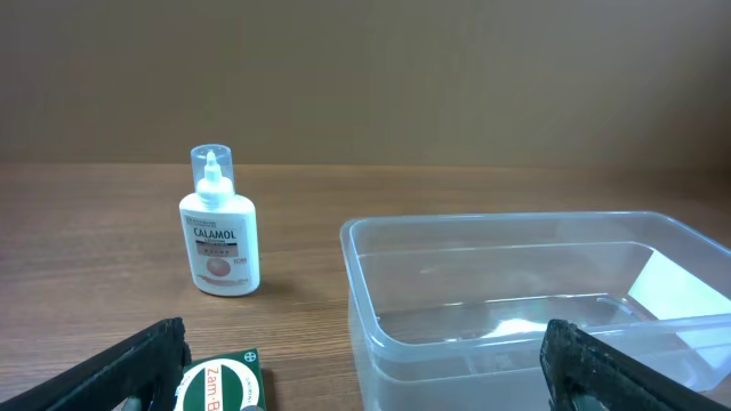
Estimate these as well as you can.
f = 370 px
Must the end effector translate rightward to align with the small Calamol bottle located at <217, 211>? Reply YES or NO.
NO

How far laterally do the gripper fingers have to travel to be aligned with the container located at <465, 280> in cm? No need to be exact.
9 to the right

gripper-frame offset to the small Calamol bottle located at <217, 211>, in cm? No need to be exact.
12 to the left; 6 down; 19 forward

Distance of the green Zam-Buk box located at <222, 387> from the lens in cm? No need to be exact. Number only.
24

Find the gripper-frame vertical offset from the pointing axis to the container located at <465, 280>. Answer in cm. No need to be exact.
14 down

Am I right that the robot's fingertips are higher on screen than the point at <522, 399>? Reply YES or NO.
YES

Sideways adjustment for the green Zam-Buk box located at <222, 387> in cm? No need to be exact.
9 to the left

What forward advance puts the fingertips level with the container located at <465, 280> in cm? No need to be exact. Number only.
21

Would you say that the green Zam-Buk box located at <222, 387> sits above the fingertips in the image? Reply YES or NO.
NO

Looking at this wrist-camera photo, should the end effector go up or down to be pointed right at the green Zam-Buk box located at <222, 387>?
down

